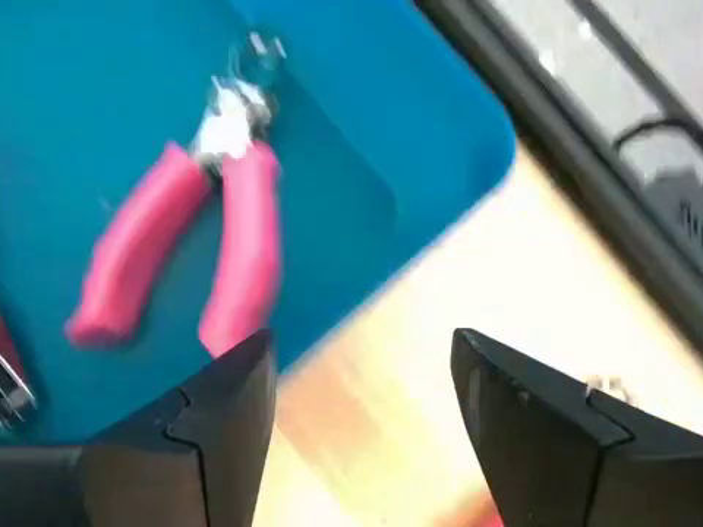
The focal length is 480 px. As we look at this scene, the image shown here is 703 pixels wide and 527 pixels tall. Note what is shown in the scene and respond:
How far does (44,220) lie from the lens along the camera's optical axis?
16.2cm

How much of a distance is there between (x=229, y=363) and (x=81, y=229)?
11.5 cm

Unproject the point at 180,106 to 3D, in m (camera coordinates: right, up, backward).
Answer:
(-0.068, 0.063, -0.184)

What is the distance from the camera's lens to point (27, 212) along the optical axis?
0.527 ft

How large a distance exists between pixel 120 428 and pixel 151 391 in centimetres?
10.6

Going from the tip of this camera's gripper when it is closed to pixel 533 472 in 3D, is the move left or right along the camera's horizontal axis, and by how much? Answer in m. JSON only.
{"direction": "right", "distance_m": 0.026}

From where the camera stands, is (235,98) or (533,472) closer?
(533,472)

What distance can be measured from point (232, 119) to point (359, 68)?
1.99 inches

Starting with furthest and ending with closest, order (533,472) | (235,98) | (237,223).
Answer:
1. (235,98)
2. (237,223)
3. (533,472)

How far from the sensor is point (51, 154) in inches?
6.59

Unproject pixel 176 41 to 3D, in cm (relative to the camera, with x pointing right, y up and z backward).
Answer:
(-7.3, 9.2, -19.2)

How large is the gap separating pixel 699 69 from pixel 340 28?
1567 millimetres

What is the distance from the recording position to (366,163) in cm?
19.4

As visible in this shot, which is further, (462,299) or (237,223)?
(462,299)

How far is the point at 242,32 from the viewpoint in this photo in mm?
198

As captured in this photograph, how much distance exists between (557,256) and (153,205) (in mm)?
159

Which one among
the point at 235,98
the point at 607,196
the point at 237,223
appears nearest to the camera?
the point at 237,223

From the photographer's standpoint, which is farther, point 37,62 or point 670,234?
point 670,234

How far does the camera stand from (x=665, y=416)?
0.644 ft

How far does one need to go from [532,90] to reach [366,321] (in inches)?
4.70

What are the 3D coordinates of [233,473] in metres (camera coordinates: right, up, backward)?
(-0.018, -0.032, -0.070)

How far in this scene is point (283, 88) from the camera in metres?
0.20

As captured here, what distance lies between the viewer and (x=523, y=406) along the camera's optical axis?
78 millimetres

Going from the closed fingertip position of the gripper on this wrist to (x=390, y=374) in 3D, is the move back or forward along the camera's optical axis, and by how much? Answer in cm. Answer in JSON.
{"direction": "forward", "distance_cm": 6.7}

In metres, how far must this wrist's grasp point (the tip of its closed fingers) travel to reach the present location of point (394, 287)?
0.08

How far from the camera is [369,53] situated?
0.17 m

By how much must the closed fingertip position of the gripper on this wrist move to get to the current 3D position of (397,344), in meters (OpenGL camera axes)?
(0.014, -0.011, -0.069)
